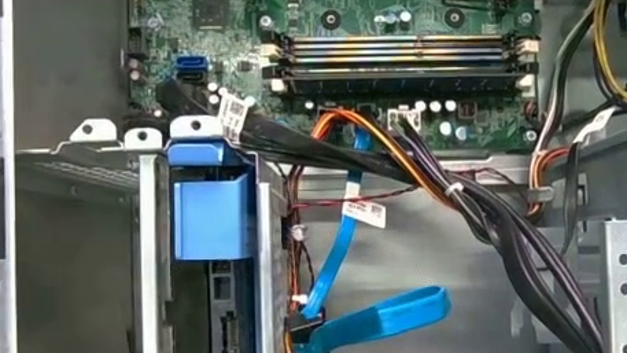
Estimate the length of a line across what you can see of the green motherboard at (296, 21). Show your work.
Actual size: about 24.4 cm
Edge pixels: (129, 21), (537, 21)
Size in the image = 537 - 129 = 408 px
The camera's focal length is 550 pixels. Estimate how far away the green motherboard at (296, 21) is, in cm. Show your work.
Depth = focal length * actual size / size in the image = 550 * 24.4 / 408 = 32.9 cm
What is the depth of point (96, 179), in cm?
25.8
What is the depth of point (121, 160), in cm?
20.0
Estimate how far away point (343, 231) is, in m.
0.271
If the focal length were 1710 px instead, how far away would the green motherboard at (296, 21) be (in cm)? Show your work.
Depth = focal length * actual size / size in the image = 1710 * 24.4 / 408 = 102.3 cm
